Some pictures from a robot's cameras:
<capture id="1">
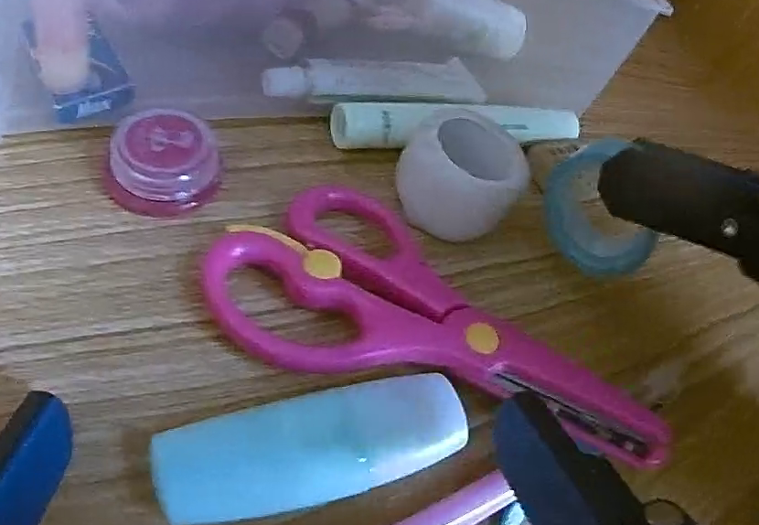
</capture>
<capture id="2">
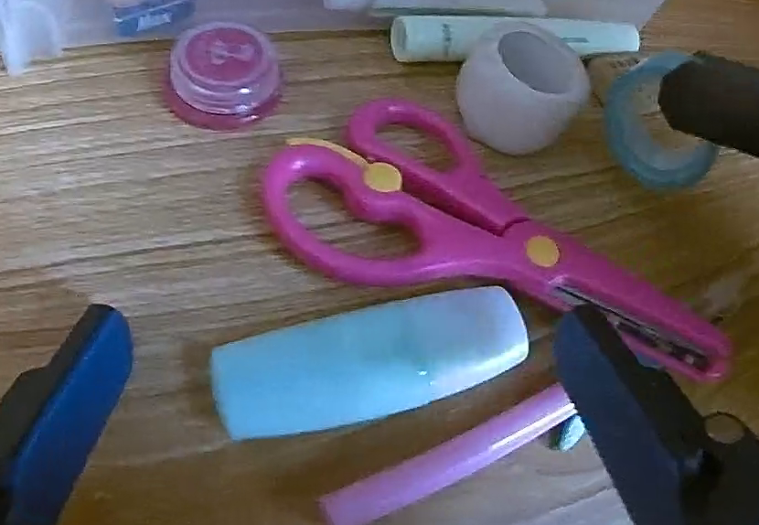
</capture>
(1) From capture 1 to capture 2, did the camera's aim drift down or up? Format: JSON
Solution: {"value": "down"}
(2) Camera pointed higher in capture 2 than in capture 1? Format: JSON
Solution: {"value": "no"}
